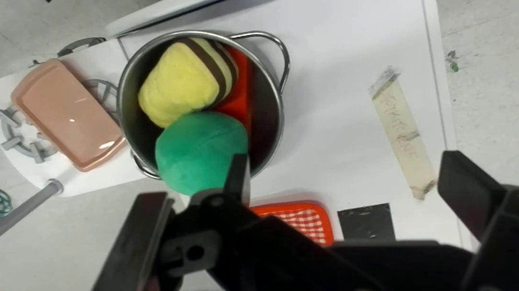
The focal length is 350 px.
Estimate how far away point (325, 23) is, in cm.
27.2
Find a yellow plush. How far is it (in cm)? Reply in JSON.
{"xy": [177, 86], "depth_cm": 23.4}
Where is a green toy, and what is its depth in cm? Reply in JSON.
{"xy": [195, 148], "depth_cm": 22.9}
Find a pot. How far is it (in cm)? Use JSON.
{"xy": [268, 121], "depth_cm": 27.3}
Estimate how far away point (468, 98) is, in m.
1.072
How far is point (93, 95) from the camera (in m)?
0.700
